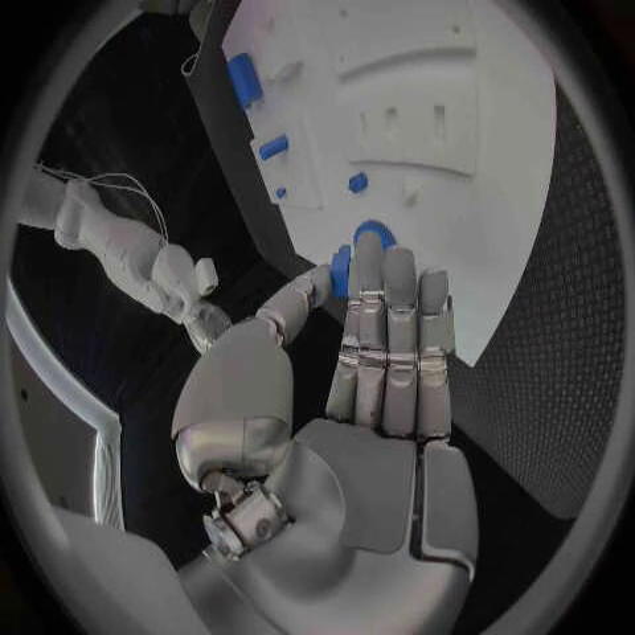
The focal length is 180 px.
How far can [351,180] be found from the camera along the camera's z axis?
15.4 cm

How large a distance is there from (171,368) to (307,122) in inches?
62.02

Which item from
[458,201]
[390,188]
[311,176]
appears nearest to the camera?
[458,201]

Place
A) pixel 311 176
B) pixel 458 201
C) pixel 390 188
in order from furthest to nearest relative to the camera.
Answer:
1. pixel 311 176
2. pixel 390 188
3. pixel 458 201

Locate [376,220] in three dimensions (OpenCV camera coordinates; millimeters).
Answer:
(59, -84, 176)

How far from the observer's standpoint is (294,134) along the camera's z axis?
16.8 centimetres

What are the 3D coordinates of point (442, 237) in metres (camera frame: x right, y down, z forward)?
(0.104, -0.055, 0.128)

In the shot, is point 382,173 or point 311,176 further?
point 311,176

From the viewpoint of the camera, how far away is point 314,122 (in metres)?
0.15

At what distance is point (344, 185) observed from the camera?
0.590 ft

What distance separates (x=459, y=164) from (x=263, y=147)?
19.7cm

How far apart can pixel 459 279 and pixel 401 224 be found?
0.07 meters

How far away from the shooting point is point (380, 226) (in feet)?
0.54

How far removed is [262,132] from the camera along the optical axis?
21.9 centimetres

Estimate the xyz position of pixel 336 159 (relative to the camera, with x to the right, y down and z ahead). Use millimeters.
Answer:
(17, -136, 165)

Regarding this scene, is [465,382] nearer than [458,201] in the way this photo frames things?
No

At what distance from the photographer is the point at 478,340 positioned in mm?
145

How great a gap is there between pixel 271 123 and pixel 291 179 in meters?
0.08

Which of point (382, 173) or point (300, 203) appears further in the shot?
point (300, 203)

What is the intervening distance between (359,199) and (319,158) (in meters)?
0.06

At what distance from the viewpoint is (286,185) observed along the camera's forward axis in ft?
0.80

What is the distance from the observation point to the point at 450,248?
0.13 m

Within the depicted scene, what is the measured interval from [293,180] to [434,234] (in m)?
0.19
